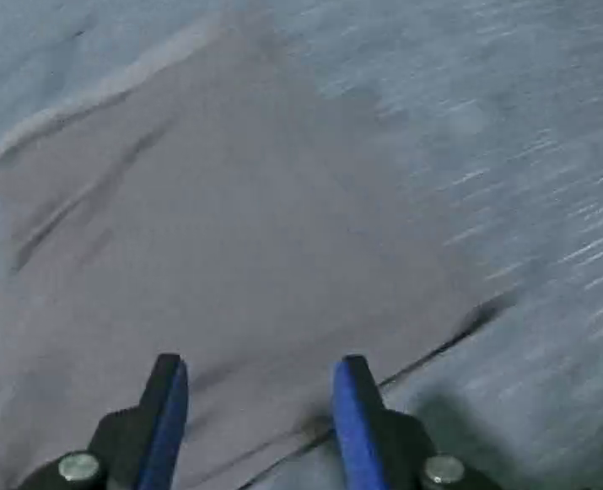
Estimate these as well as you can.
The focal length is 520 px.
What distance separates the shirt @ (226, 199) from the camera? [mm] A rough figure will do. Approx. 229 millimetres.
What is the distance between the camera and the surface at (72, 128)? [mm] A rough figure will do. Approx. 303 millimetres.
Quick one: depth of the surface at (488, 255)? [mm] A rough figure will do. Approx. 175 millimetres.
